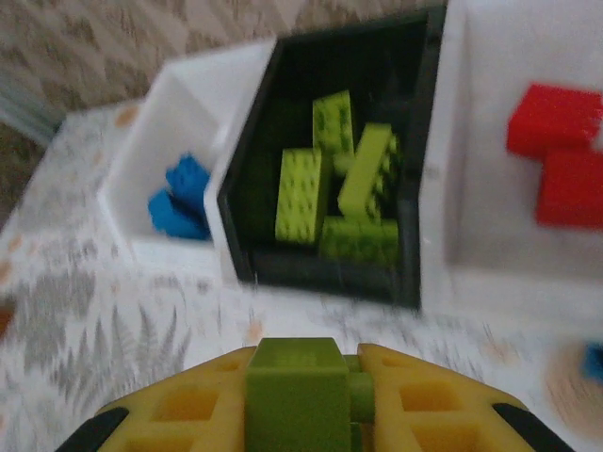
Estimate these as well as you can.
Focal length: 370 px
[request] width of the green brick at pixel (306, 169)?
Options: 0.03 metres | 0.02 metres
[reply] 0.03 metres
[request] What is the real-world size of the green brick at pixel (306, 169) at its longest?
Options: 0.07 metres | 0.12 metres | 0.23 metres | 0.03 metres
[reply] 0.07 metres
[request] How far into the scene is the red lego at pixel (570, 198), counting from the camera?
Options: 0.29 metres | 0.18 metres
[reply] 0.18 metres
